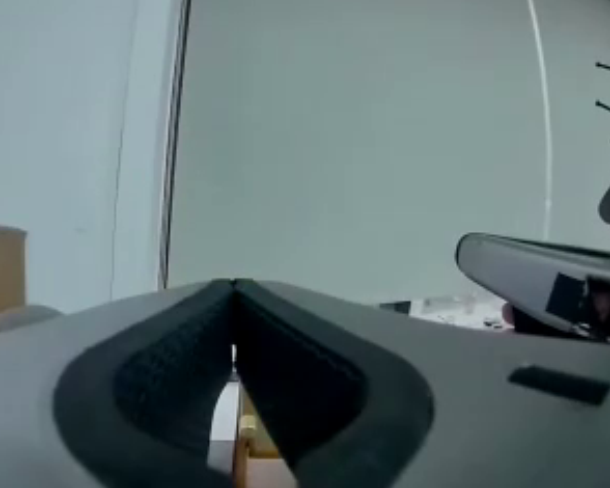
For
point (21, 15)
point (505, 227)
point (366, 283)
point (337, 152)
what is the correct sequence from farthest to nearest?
1. point (505, 227)
2. point (366, 283)
3. point (337, 152)
4. point (21, 15)

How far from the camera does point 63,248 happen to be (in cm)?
70.3

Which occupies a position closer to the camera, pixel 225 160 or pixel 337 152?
pixel 225 160

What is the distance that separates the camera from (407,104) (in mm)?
1108

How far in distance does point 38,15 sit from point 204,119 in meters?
0.616

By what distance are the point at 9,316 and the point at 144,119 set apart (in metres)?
0.671

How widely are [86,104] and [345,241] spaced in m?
0.942

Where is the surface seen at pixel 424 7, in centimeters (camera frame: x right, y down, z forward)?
(55.2, -91.1, 104.2)

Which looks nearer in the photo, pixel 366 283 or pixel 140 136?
pixel 140 136

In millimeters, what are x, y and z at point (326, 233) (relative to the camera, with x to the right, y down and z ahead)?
(75, -34, 1122)

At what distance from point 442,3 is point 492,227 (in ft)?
3.239

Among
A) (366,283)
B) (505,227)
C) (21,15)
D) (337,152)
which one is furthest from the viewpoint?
(505,227)

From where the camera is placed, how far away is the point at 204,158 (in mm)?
933

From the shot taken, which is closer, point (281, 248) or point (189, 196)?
point (189, 196)

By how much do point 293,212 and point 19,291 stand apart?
2.866ft

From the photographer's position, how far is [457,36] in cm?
111.7

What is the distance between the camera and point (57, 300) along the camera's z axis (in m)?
0.733

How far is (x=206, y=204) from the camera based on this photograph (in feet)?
3.193

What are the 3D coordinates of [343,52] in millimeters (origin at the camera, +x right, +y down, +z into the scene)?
(166, -659, 984)

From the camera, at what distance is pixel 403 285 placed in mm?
1276

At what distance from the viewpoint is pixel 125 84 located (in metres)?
0.640

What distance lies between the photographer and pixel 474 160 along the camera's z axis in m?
1.262

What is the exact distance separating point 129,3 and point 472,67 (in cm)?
135.7
